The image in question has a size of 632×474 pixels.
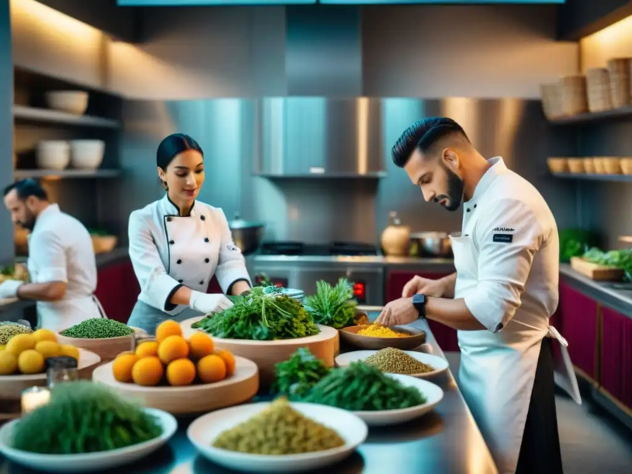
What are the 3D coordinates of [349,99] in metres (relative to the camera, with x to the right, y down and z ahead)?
(0.26, -1.06, 6.20)

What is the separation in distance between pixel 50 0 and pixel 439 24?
320 cm

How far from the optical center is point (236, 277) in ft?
10.9

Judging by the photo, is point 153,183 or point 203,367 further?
point 153,183

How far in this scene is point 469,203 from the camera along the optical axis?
9.19 ft

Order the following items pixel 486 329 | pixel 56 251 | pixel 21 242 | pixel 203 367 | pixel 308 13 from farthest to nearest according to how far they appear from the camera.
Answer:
pixel 308 13, pixel 21 242, pixel 56 251, pixel 486 329, pixel 203 367

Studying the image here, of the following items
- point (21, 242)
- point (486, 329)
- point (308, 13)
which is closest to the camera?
point (486, 329)

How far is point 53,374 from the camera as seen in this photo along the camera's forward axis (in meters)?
1.78

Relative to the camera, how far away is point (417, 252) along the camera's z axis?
6137mm

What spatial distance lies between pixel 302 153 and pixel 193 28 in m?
1.67

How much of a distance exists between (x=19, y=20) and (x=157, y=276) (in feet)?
9.81

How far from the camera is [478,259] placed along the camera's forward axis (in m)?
2.65

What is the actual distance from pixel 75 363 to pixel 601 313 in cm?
374

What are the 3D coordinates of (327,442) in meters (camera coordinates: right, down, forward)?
(0.02, 0.42, 1.66)

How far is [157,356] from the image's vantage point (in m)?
1.96

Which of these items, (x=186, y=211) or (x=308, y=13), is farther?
(x=308, y=13)

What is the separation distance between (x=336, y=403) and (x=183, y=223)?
1.44m

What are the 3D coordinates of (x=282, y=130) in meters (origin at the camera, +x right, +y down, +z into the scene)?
(-0.26, -0.83, 6.28)

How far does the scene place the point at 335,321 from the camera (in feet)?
9.34

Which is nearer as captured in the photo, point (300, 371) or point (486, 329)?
point (300, 371)

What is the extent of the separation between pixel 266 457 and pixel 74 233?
2.96 m

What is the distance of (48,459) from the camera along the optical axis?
1547 mm

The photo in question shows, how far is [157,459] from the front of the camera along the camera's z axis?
170cm
